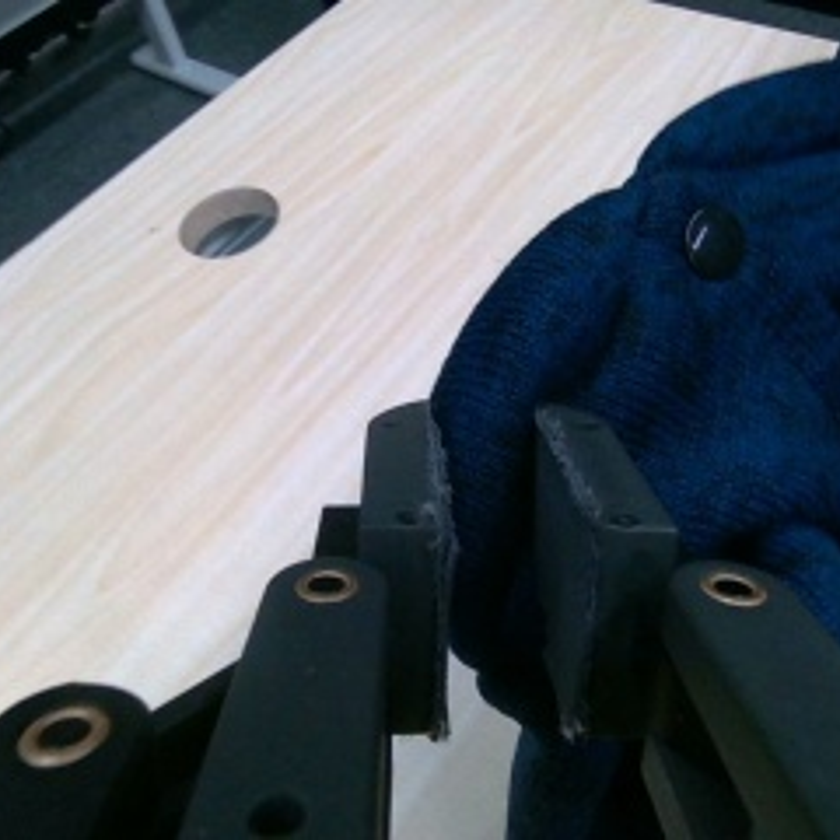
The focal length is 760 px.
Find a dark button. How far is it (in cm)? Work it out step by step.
Location: (712, 232)
Opposite edges: (715, 208), (715, 278)
Size in the image = 278 - 208 = 70 px
Actual size ≈ 1.1 cm
Distance = focal length * actual size / size in the image = 760 * 1.1 / 70 = 11.9 cm
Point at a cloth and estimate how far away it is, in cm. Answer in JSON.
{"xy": [785, 379], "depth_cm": 11.0}
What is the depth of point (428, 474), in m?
0.088
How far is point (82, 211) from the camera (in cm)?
39.4
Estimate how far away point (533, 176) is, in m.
0.354
